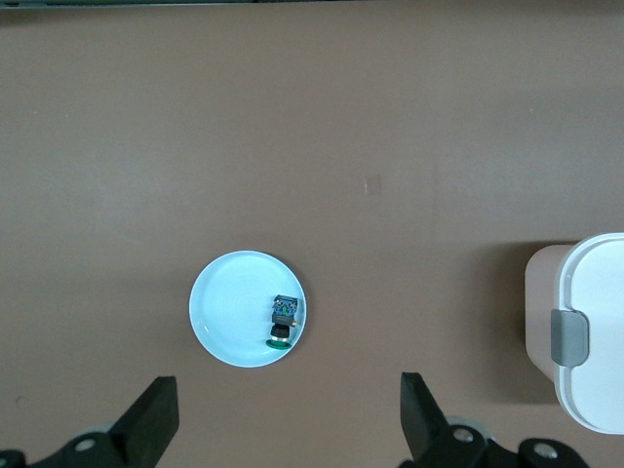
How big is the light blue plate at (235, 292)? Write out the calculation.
True span ≈ 18.3 cm
Edges: (247, 251), (247, 367)
Span in pixels = 367 - 251 = 116 px
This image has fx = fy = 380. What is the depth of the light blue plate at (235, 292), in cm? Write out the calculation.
Depth = focal length * true span / span in pixels = 380 * 18.3 / 116 = 59.9 cm
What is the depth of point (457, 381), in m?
0.59
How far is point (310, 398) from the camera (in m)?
0.61
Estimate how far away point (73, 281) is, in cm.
61.9
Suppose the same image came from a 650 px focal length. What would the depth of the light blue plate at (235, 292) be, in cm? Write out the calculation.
Depth = focal length * true span / span in pixels = 650 * 18.3 / 116 = 102.5 cm
